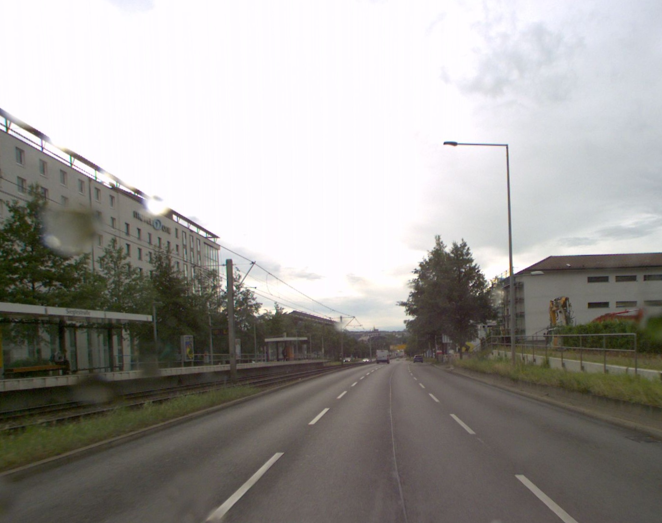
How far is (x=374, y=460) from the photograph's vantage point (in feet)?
21.4

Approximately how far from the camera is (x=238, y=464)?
6.48 metres

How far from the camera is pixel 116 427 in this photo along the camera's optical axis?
30.0 ft

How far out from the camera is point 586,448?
270 inches

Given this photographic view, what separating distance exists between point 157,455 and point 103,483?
1582mm

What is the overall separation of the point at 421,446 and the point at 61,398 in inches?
715

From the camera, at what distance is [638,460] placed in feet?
19.5

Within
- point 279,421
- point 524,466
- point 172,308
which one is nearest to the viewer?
point 524,466

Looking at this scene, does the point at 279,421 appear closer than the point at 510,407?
Yes

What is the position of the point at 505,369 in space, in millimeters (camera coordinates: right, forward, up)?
(8480, 21275, -5078)

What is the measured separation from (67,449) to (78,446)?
0.29m

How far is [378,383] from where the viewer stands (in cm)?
2409

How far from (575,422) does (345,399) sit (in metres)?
8.23

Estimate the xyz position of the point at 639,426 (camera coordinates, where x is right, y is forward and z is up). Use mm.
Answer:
(6008, 8138, -3096)

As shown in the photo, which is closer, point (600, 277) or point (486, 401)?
point (486, 401)

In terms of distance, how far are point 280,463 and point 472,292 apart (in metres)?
37.0

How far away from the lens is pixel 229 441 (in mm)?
8383

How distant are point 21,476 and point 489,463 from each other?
20.4 ft

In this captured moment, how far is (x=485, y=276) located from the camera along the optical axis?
143 ft

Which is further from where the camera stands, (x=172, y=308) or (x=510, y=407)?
(x=172, y=308)

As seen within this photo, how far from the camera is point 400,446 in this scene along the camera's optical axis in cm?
735

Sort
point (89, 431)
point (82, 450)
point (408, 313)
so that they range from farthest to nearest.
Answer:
point (408, 313), point (89, 431), point (82, 450)

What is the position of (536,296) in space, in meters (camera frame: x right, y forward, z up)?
(26.65, 58.10, -4.34)
